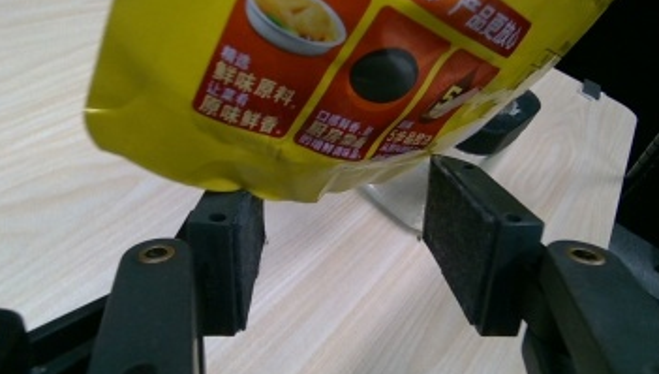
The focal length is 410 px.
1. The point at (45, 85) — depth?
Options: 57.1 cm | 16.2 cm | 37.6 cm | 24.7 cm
24.7 cm
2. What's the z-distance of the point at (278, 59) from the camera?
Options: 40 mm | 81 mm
81 mm
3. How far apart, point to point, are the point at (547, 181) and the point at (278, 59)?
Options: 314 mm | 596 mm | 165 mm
314 mm
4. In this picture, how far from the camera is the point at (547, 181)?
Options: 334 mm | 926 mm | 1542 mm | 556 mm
334 mm
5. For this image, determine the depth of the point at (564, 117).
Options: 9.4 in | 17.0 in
17.0 in
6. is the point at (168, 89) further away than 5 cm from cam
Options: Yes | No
Yes
